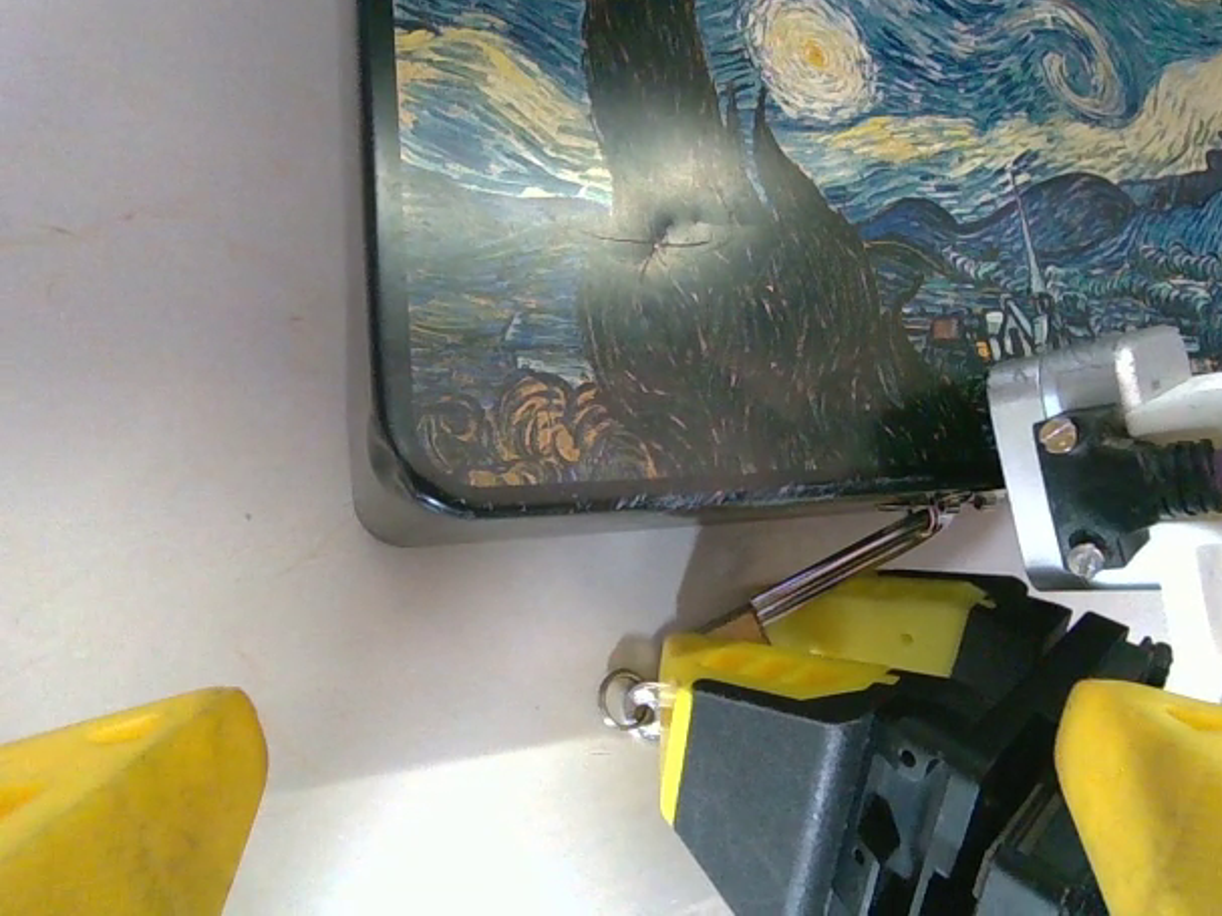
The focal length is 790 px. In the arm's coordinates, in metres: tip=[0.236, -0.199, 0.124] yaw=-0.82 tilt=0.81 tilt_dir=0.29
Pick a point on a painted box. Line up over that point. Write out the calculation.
Painted box: at (705, 252)
Where the gripper would land: (461, 682)
Gap right in the picture ≈ 0.023 m
Gap up in the picture ≈ 0.079 m
Picture right, in the arm's axes = (cos(yaw), sin(yaw)) = (cos(-0.82), sin(-0.82)) = (0.682, -0.731)
Picture up, in the arm's axes = (-sin(yaw), cos(yaw)) = (0.731, 0.682)
Move = gap right × picture right + gap up × picture up = 0.023 × (0.682, -0.731) + 0.079 × (0.731, 0.682) = (0.073, 0.037) m
New position = tip + move = (0.236, -0.199) + (0.073, 0.037) = (0.309, -0.162) m
Length of the move = √(0.073² + 0.037²) = 0.082 m
Lined up before moving (within 0.02 m)? 0.082 ≥ 0.02, so no
